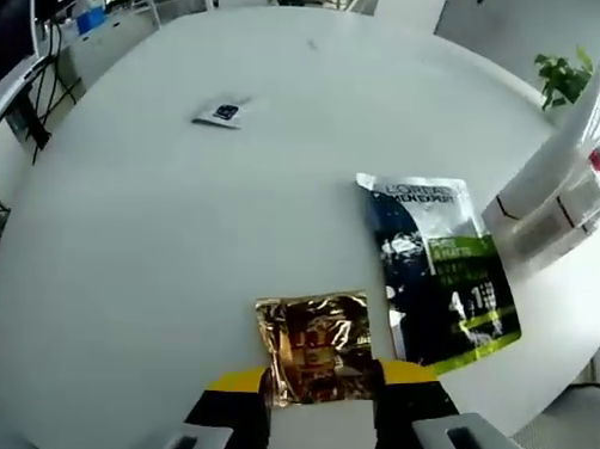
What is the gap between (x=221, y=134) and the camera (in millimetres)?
224

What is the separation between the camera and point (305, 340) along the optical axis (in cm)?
12.6

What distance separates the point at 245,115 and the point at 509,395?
350 mm

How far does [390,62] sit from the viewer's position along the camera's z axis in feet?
1.25

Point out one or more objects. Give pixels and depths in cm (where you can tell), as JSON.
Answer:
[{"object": "round white table", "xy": [195, 235], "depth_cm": 16.5}, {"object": "potted plant", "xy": [562, 77]}, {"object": "white tube", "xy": [553, 152]}, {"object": "small grey sachet", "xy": [222, 112], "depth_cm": 24.2}, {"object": "crinkled gold sachet", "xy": [314, 345], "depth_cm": 12.5}]

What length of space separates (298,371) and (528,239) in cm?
19.5

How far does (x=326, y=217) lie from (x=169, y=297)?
0.12m

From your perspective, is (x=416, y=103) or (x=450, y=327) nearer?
(x=450, y=327)

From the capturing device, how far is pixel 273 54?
348mm

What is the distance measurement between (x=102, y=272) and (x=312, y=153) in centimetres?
19.8

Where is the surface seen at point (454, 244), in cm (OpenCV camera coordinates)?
(12.0, 1.3, 17.0)

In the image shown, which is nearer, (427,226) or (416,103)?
(427,226)

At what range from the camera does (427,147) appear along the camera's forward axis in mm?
239

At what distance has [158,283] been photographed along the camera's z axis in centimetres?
14.5

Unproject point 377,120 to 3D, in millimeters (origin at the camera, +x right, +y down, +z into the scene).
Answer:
(83, -118, 256)

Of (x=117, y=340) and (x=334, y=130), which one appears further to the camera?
(x=334, y=130)

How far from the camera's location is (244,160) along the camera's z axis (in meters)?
0.20

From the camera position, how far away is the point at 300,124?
23.6 centimetres
